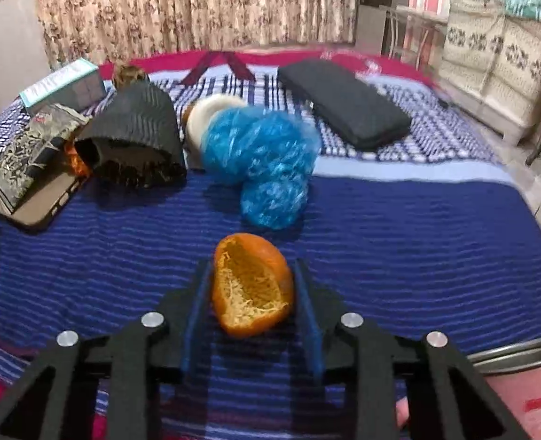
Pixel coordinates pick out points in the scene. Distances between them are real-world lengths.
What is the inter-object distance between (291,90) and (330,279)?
0.741ft

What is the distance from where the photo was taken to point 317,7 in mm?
2098

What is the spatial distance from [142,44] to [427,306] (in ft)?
7.85

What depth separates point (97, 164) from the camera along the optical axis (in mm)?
191

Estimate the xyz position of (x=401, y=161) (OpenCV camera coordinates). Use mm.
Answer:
(115, -48, 232)

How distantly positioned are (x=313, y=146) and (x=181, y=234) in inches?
3.95

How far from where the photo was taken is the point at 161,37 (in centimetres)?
180.7

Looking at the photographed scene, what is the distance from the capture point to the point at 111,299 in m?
0.14

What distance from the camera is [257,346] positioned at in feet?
0.43

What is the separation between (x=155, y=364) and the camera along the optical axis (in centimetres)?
6.5

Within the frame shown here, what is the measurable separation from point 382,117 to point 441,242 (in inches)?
5.56

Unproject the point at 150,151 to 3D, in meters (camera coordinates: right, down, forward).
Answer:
(-0.085, -0.047, 0.189)

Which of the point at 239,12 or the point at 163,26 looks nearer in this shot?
the point at 163,26

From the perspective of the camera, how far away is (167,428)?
9.8 centimetres

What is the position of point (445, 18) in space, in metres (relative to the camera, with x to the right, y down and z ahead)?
(1.364, -1.445, 1.480)

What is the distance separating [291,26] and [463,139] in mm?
2562

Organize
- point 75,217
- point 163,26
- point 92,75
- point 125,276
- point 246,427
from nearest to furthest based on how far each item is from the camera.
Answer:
1. point 246,427
2. point 125,276
3. point 75,217
4. point 92,75
5. point 163,26

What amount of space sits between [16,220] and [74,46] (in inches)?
87.85

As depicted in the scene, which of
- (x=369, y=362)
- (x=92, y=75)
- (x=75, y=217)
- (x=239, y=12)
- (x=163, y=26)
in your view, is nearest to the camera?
(x=369, y=362)

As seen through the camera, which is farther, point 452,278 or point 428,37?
point 428,37

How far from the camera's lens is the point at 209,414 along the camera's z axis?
0.11 metres

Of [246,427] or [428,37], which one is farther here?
[428,37]

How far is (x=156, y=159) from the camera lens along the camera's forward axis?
0.641 feet
